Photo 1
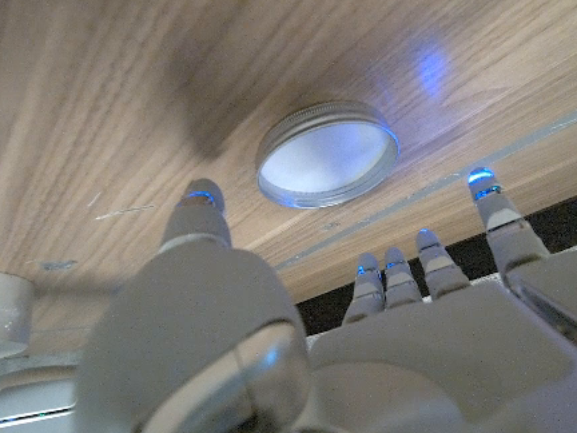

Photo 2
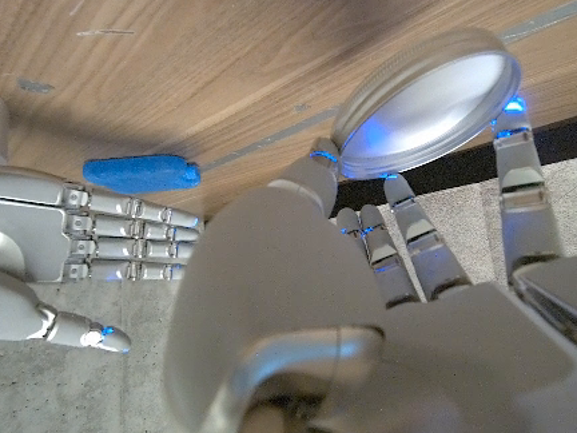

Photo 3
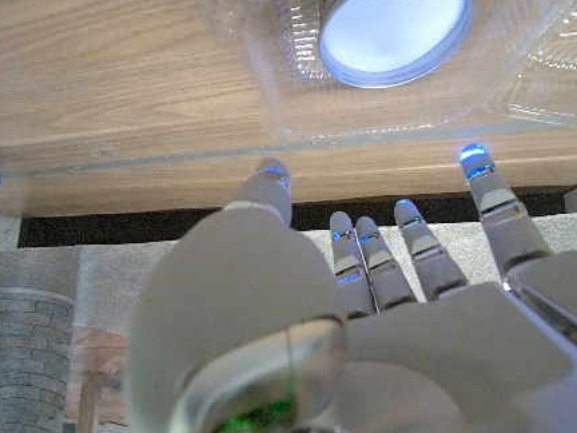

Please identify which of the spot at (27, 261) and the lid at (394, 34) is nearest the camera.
The lid at (394, 34)
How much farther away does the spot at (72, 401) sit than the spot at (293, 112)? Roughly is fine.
Approx. 15 inches
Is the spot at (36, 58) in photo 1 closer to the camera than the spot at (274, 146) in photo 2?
Yes
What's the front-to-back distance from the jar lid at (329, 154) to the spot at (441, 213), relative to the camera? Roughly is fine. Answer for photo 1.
Approx. 5 inches
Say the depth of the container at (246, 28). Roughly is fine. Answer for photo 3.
Approx. 8 inches
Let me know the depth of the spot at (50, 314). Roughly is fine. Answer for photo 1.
Approx. 15 inches
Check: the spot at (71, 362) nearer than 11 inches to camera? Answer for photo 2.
No
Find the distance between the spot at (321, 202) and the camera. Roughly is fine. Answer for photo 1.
Approx. 8 inches
